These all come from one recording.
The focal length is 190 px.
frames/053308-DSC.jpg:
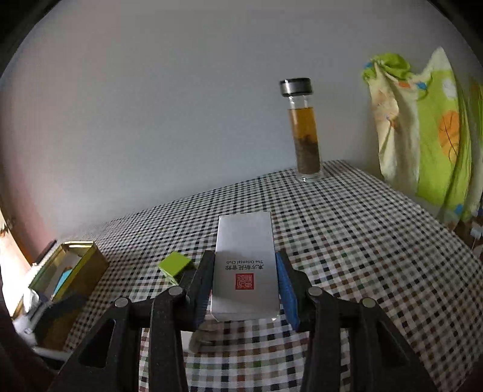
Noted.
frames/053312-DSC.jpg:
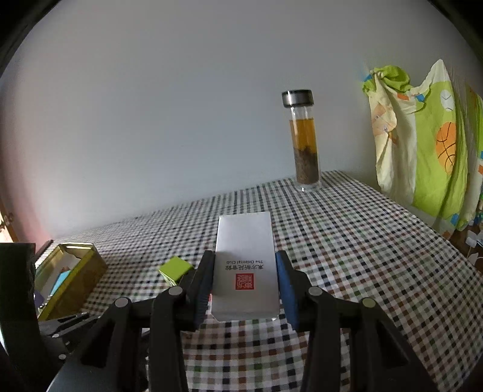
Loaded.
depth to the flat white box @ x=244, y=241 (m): 0.123
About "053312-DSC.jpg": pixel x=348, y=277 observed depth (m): 0.175
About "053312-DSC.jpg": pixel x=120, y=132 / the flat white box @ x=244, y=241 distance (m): 0.463
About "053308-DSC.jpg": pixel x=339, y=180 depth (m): 0.353
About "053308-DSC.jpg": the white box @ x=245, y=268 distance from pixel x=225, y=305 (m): 0.026
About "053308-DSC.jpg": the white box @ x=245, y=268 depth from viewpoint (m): 0.110
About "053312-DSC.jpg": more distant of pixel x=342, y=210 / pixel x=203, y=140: pixel x=203, y=140
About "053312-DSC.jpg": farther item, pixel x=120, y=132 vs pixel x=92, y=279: pixel x=120, y=132
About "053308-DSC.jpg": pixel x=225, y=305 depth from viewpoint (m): 0.095
